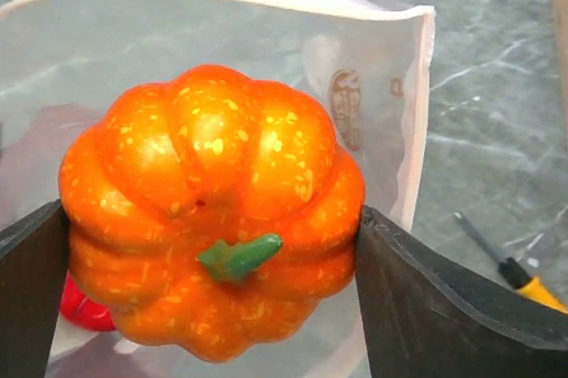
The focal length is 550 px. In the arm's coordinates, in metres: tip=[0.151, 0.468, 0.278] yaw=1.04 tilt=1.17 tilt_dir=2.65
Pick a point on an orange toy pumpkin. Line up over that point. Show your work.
Orange toy pumpkin: pixel (212, 177)
Where the gripper would land: (211, 218)
Error right in the image: about 0.005 m
Error up in the image: about 0.004 m
Image right, in the arm's axes = (cos(yaw), sin(yaw)) = (cos(1.04), sin(1.04)) = (0.506, 0.862)
Image up, in the arm's axes = (-sin(yaw), cos(yaw)) = (-0.862, 0.506)
Move = error right * image right + error up * image up = 0.005 * (0.506, 0.862) + 0.004 * (-0.862, 0.506) = (-0.001, 0.006) m
Goal = tip + move = (0.151, 0.468) + (-0.001, 0.006) = (0.150, 0.474) m
Length of the move = sqrt((-0.001)^2 + 0.006^2) = 0.006 m
Lined up already (within 0.02 m)? 0.006 < 0.02, so yes
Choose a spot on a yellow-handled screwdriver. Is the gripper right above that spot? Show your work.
Yellow-handled screwdriver: pixel (517, 273)
Where the gripper would land: (211, 218)
Error right in the image: about 0.180 m
Error up in the image: about 0.003 m
Image right, in the arm's axes = (cos(yaw), sin(yaw)) = (cos(1.04), sin(1.04)) = (0.506, 0.862)
Image up, in the arm's axes = (-sin(yaw), cos(yaw)) = (-0.862, 0.506)
Move = error right * image right + error up * image up = 0.180 * (0.506, 0.862) + 0.003 * (-0.862, 0.506) = (0.088, 0.157) m
Goal = tip + move = (0.151, 0.468) + (0.088, 0.157) = (0.239, 0.625) m
Length of the move = sqrt(0.088^2 + 0.157^2) = 0.180 m
Lined up (within 0.02 m)? 0.180 >= 0.02, so no
